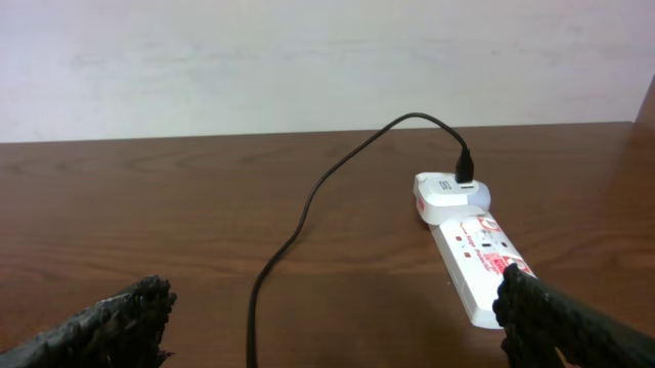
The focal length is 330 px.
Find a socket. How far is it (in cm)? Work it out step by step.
Location: (471, 260)
Opposite edges: (453, 281), (518, 252)
Span in the image = sqrt((518 - 453)^2 + (281 - 252)^2) = 71 px
True span ≈ 6.6 cm
Depth = focal length * true span / span in the image = 330 * 6.6 / 71 = 30.7 cm
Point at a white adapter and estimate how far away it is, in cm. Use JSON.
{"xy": [450, 194], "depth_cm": 32.7}
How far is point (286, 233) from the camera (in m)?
0.371
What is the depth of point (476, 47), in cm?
54.0
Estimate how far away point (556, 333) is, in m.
0.069
